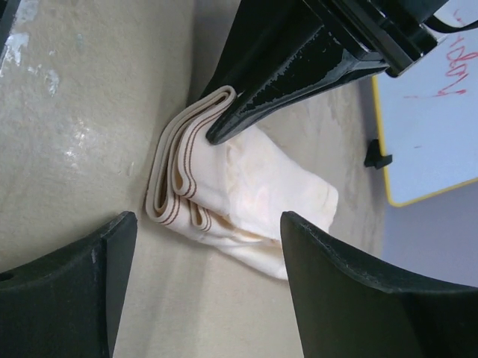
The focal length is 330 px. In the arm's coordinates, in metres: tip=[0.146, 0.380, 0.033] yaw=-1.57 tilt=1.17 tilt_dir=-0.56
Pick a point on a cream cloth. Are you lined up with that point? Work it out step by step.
Cream cloth: pixel (225, 186)
Where the gripper would land if it went straight down: (175, 214)
Offset right in the image ≈ 0.035 m
Offset up in the image ≈ 0.014 m
Image right, in the arm's axes = (cos(yaw), sin(yaw)) = (cos(-1.57), sin(-1.57)) = (0.001, -1.000)
Image up, in the arm's axes = (-sin(yaw), cos(yaw)) = (1.000, 0.001)
Move = offset right * image right + offset up * image up = 0.035 * (0.001, -1.000) + 0.014 * (1.000, 0.001) = (0.014, -0.035) m
New position = tip + move = (0.146, 0.380) + (0.014, -0.035) = (0.160, 0.345) m
Length of the move = sqrt(0.014^2 + (-0.035)^2) = 0.038 m
Lined up (within 0.02 m)? 0.038 >= 0.02, so no
